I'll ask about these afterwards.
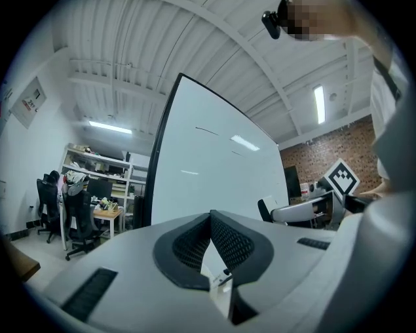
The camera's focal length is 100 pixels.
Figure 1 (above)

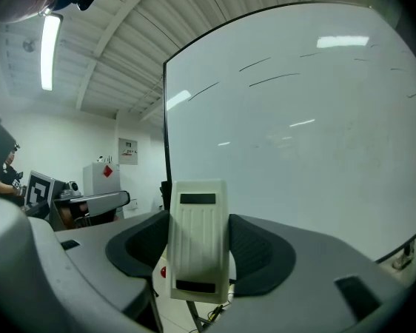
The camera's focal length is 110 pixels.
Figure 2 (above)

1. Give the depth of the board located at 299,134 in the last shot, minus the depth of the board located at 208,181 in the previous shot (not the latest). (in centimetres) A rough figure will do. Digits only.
-12
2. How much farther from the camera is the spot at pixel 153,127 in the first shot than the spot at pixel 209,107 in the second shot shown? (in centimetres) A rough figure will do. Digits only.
208
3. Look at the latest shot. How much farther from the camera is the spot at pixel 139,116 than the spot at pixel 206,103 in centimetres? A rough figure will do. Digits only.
208
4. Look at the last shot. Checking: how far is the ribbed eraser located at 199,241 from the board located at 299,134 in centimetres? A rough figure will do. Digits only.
25
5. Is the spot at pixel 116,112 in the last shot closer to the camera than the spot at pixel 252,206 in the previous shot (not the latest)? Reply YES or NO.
NO.
